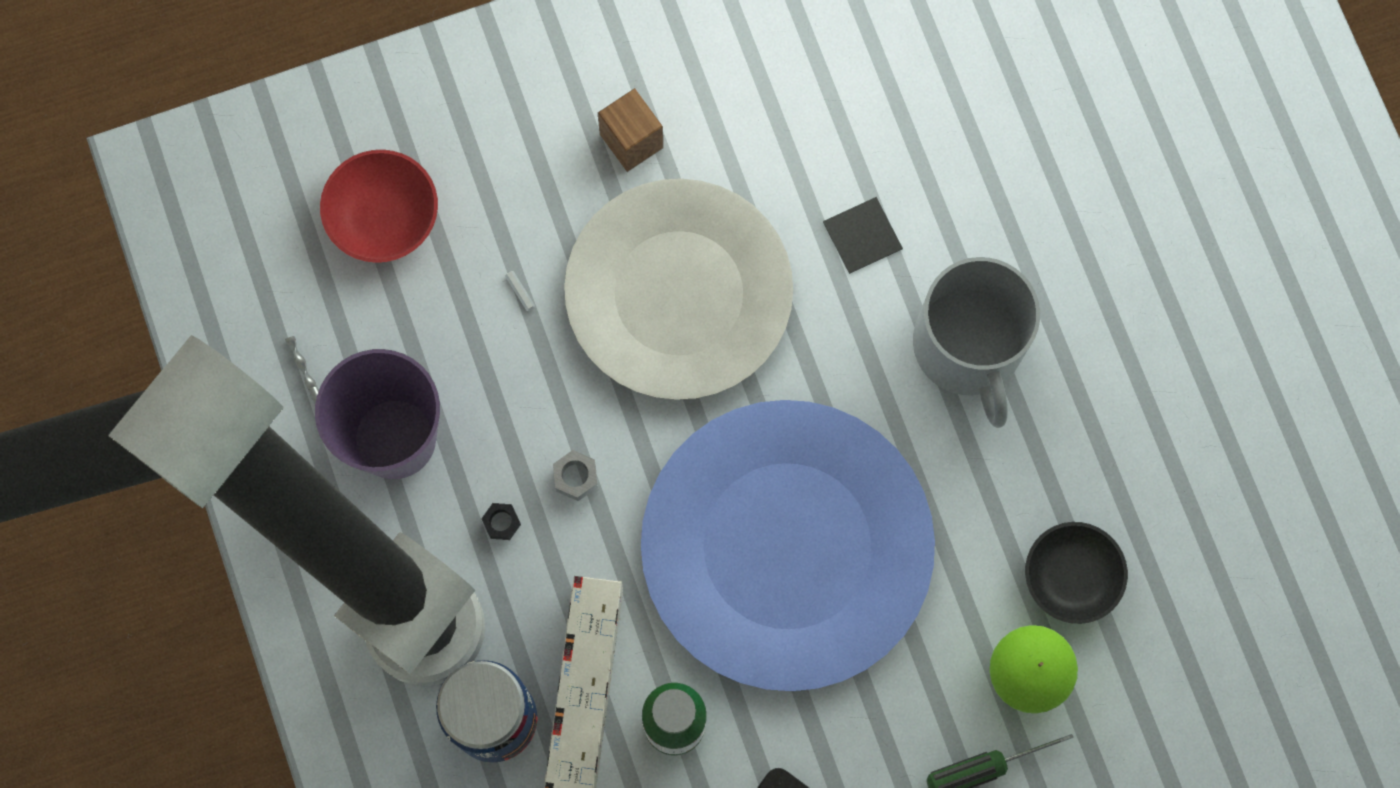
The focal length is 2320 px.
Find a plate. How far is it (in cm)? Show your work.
Location: (678, 288)
Opposite edges: (565, 289), (792, 289)
Apparent size = 792 - 565 = 227 px
Real size ≈ 17.6 cm
Depth = focal length * real size / apparent size = 2320 * 17.6 / 227 = 179.9 cm
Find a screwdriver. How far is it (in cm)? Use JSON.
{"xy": [979, 768], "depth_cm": 171.2}
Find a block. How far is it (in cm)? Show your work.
Location: (630, 129)
Opposite edges: (612, 102), (648, 156)
Apparent size = sqrt((648 - 612)^2 + (156 - 102)^2) = 65 px
Real size ≈ 5.2 cm
Depth = focal length * real size / apparent size = 2320 * 5.2 / 65 = 185.6 cm
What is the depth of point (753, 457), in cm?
177.6
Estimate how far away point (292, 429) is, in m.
1.785
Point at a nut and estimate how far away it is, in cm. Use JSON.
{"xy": [570, 461], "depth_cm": 176.5}
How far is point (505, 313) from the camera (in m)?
1.807
